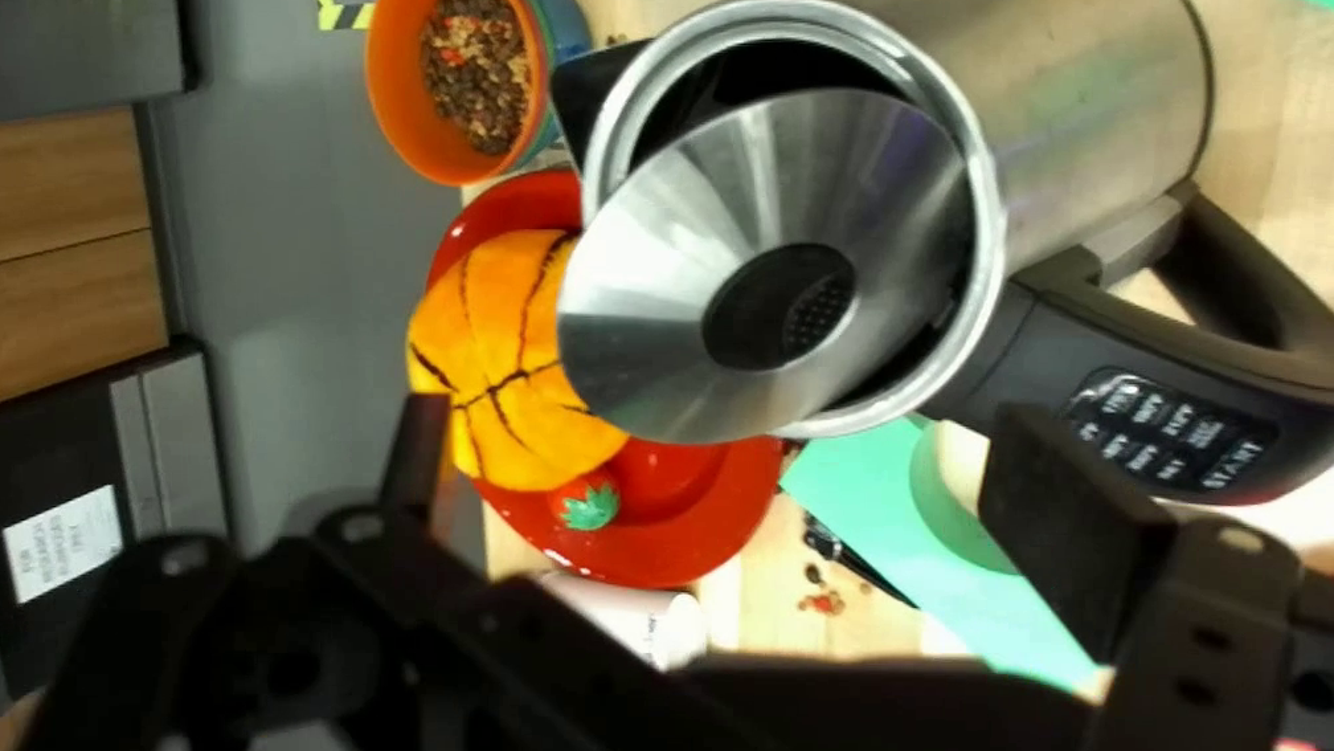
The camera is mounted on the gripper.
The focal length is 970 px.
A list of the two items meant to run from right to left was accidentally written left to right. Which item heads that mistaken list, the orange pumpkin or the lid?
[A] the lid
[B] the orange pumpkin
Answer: B
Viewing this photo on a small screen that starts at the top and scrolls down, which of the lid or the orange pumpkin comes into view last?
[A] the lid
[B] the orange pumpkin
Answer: B
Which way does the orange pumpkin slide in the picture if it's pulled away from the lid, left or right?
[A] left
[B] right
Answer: A
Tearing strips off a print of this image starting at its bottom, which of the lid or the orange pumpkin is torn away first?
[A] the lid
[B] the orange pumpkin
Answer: B
